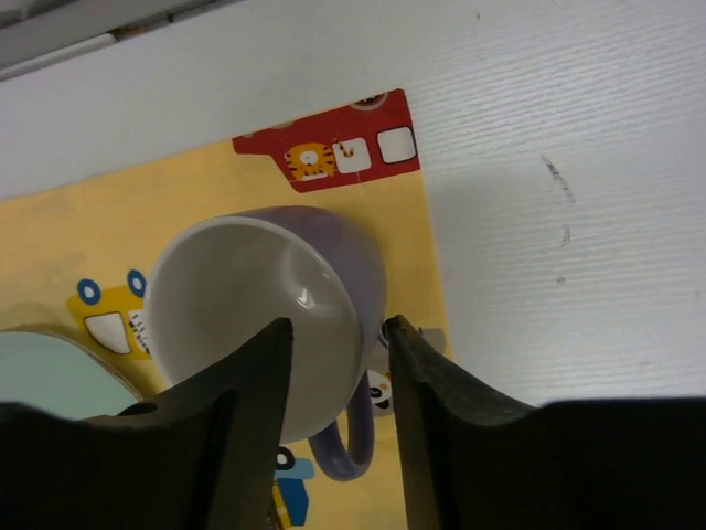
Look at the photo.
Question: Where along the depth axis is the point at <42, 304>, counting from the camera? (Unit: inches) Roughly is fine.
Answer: 12 in

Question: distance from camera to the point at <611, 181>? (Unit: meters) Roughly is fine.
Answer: 0.21 m

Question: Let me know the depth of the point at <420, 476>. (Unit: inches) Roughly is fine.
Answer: 3 in

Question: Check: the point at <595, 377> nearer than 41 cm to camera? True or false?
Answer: true

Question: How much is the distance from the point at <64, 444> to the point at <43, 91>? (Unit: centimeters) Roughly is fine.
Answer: 31 cm

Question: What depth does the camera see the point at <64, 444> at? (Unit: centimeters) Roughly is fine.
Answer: 4 cm

